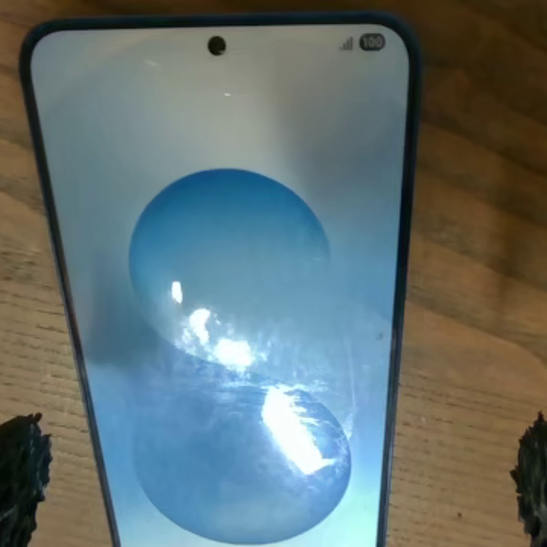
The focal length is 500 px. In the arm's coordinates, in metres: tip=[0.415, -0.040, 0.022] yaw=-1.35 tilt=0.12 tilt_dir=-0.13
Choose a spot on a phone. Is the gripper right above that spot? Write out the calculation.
Phone: at (224, 126)
Where the gripper would land: (278, 385)
Offset right in the picture ≈ -0.011 m
Offset up in the picture ≈ 0.059 m
Picture right, in the arm's axes = (cos(yaw), sin(yaw)) = (cos(-1.35), sin(-1.35)) = (0.219, -0.976)
Picture up, in the arm's axes = (-sin(yaw), cos(yaw)) = (0.976, 0.219)
Move = offset right · picture right + offset up · picture up = -0.011 · (0.219, -0.976) + 0.059 · (0.976, 0.219) = (0.055, 0.024) m
Target = tip + move = (0.415, -0.040) + (0.055, 0.024) = (0.470, -0.016) m
Distance to move = √(0.055² + 0.024²) = 0.060 m
Lined up (within 0.02 m)? 0.060 ≥ 0.02, so no
